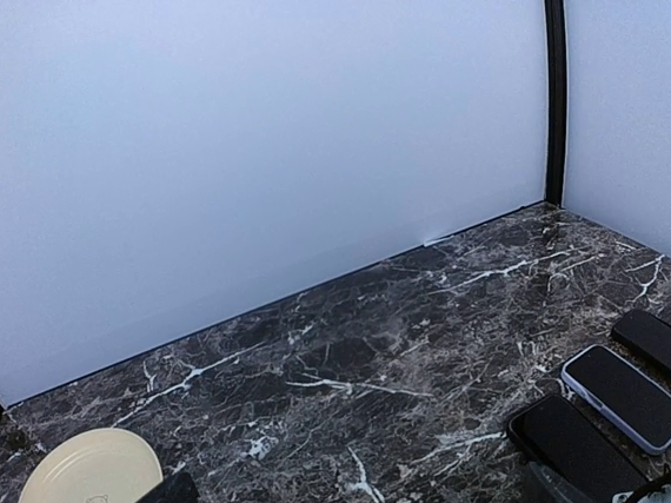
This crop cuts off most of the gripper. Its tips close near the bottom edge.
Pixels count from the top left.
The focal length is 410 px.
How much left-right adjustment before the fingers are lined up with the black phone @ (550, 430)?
right 0.186 m
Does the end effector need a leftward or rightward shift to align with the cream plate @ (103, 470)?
left
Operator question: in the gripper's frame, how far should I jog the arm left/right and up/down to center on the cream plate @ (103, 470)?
left 0.281 m, down 0.249 m
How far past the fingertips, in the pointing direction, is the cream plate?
approximately 0.181 m
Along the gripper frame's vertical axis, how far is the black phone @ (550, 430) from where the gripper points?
down 0.177 m
